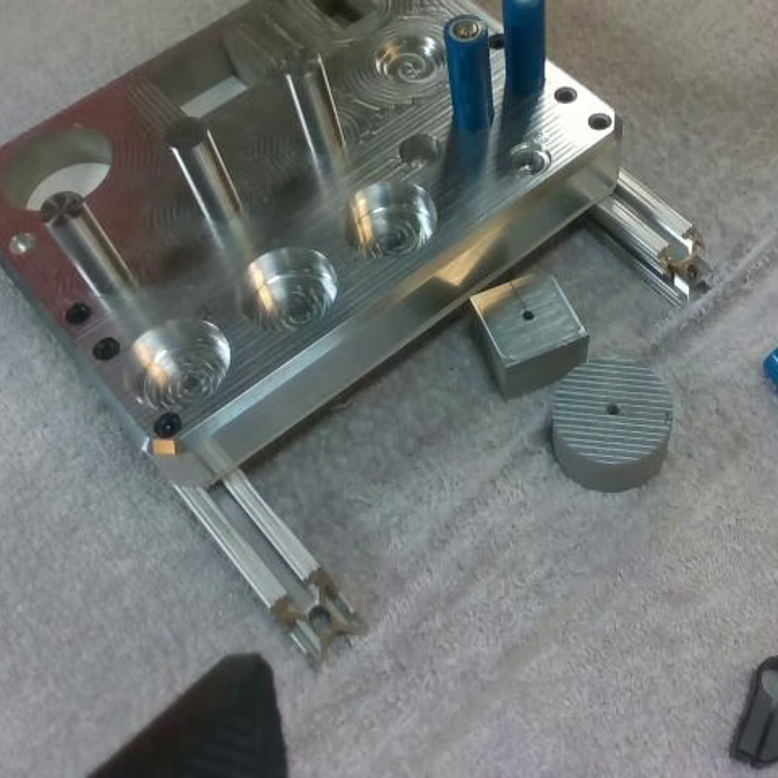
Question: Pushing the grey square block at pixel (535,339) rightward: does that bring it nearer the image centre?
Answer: no

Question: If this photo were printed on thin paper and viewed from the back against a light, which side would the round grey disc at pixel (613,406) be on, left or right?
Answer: left

